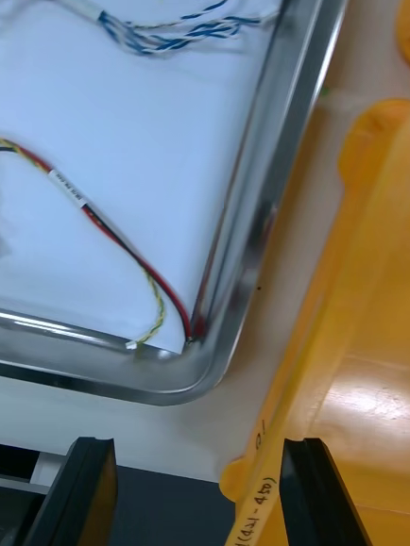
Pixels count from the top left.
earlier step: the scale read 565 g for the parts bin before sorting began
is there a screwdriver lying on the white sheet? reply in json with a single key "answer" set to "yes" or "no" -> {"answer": "no"}
Identify whichever of the metal tray at (170,387) and point (226,486) lies farther from the camera. -> Point (226,486)
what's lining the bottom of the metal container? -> a plain white sheet
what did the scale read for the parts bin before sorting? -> 565 g
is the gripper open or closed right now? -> open
